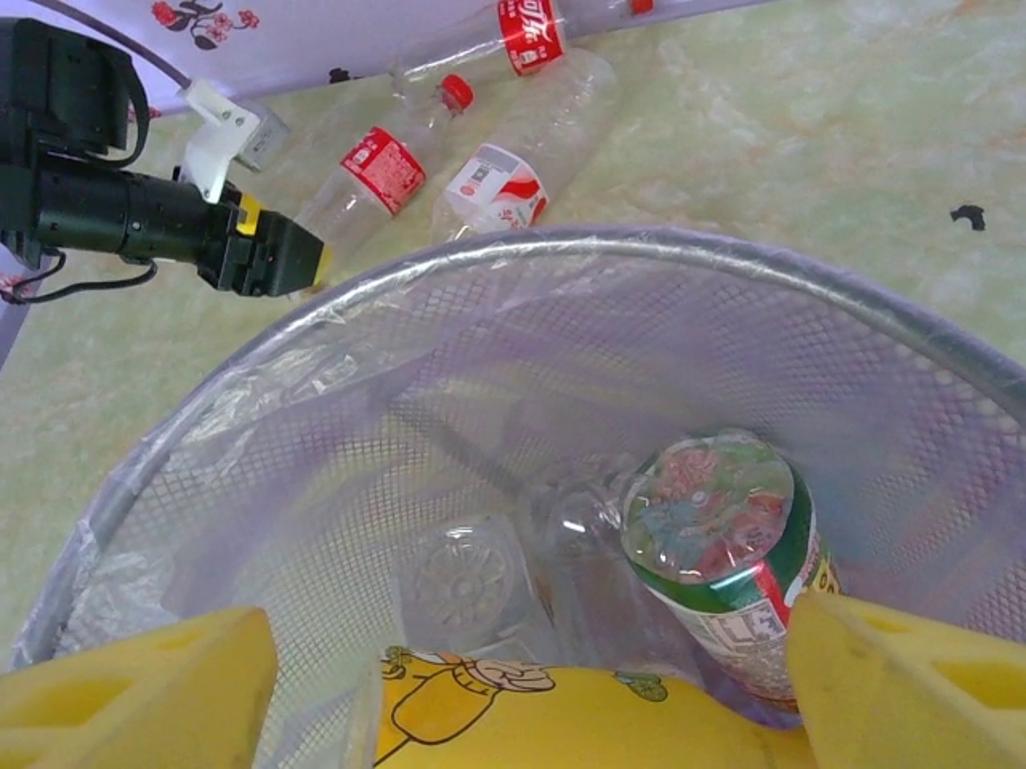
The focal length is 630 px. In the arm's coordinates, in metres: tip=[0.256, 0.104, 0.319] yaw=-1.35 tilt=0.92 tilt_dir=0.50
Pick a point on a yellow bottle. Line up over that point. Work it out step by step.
Yellow bottle: at (513, 705)
Spot straight below the gripper: (715, 660)
Gap right in the image ≈ -0.044 m
Gap up in the image ≈ -0.015 m
Image right, in the arm's axes = (cos(yaw), sin(yaw)) = (cos(-1.35), sin(-1.35)) = (0.219, -0.976)
Image up, in the arm's axes = (-sin(yaw), cos(yaw)) = (0.976, 0.219)
Move = gap right × image right + gap up × image up = -0.044 × (0.219, -0.976) + (-0.015) × (0.976, 0.219) = (-0.024, 0.040) m
Target = tip + move = (0.256, 0.104) + (-0.024, 0.040) = (0.232, 0.144) m
Distance to move = √((-0.024)² + 0.040²) = 0.047 m
Lined up to begin with (within 0.02 m)? 0.047 ≥ 0.02, so no
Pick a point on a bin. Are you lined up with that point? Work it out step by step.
Bin: at (561, 258)
Spot straight below the gripper: (715, 660)
Gap right in the image ≈ 0.000 m
Gap up in the image ≈ 0.087 m
Image right, in the arm's axes = (cos(yaw), sin(yaw)) = (cos(-1.35), sin(-1.35)) = (0.219, -0.976)
Image up, in the arm's axes = (-sin(yaw), cos(yaw)) = (0.976, 0.219)
Move = gap right × image right + gap up × image up = 0.000 × (0.219, -0.976) + 0.087 × (0.976, 0.219) = (0.085, 0.019) m
Target = tip + move = (0.256, 0.104) + (0.085, 0.019) = (0.341, 0.123) m
Distance to move = √(0.085² + 0.019²) = 0.087 m
Lined up (within 0.02 m)? 0.087 ≥ 0.02, so no
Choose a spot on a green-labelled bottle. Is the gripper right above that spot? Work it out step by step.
Green-labelled bottle: at (722, 547)
Spot straight below the gripper: (715, 660)
Gap right in the image ≈ 0.023 m
Gap up in the image ≈ 0.029 m
Image right, in the arm's axes = (cos(yaw), sin(yaw)) = (cos(-1.35), sin(-1.35)) = (0.219, -0.976)
Image up, in the arm's axes = (-sin(yaw), cos(yaw)) = (0.976, 0.219)
Move = gap right × image right + gap up × image up = 0.023 × (0.219, -0.976) + 0.029 × (0.976, 0.219) = (0.033, -0.016) m
Target = tip + move = (0.256, 0.104) + (0.033, -0.016) = (0.289, 0.088) m
Distance to move = √(0.033² + (-0.016)²) = 0.037 m
Lined up (within 0.02 m)? 0.037 ≥ 0.02, so no
